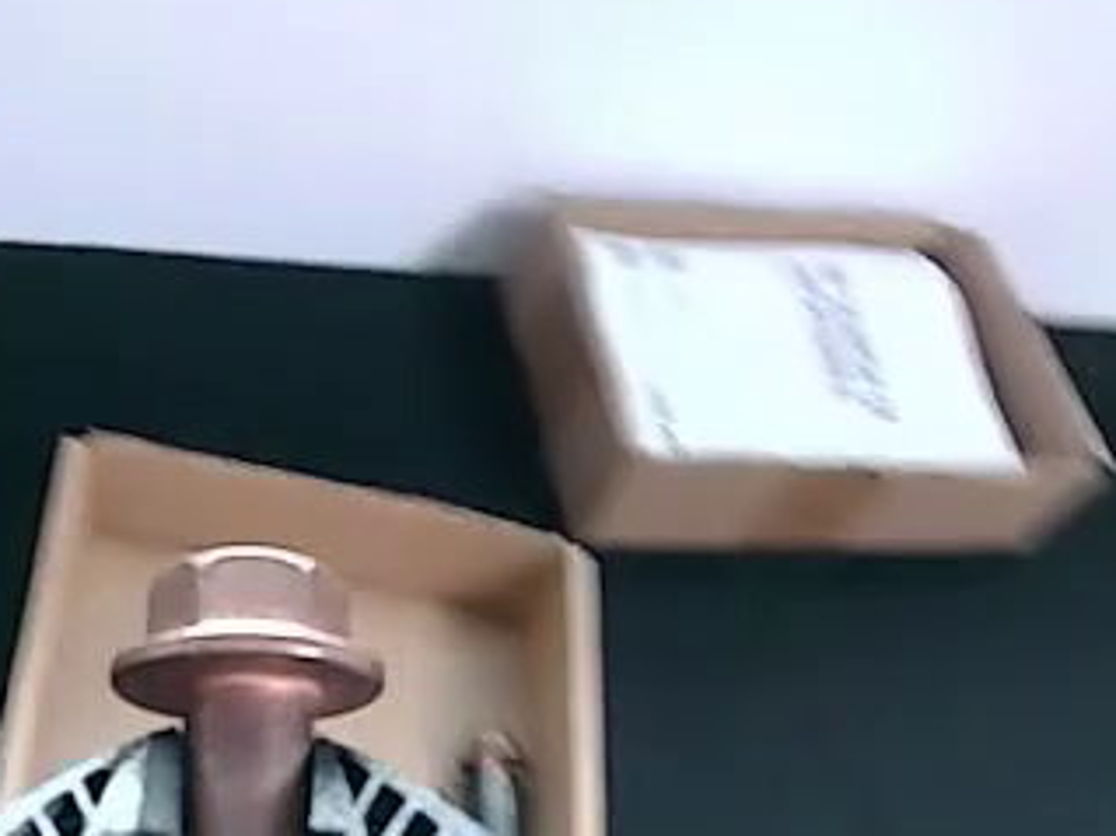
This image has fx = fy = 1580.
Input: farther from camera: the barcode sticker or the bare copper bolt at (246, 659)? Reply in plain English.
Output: The barcode sticker is further.
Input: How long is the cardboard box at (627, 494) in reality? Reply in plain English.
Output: My estimate is 8.7 in.
